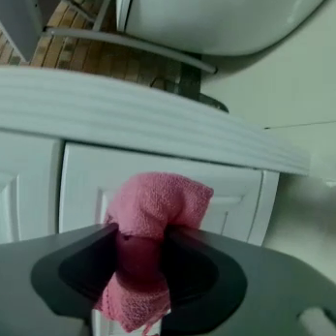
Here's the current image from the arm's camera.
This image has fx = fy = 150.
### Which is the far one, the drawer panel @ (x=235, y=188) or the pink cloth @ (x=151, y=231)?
The drawer panel, it's more distant.

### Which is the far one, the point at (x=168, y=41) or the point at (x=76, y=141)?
The point at (x=168, y=41), it's more distant.

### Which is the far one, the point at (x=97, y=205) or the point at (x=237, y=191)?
The point at (x=237, y=191), it's more distant.

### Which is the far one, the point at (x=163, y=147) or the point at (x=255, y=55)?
The point at (x=255, y=55), it's more distant.

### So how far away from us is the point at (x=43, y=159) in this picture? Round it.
Looks like 0.08 m.

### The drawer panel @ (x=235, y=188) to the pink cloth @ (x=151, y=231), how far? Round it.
Around 0.11 m.

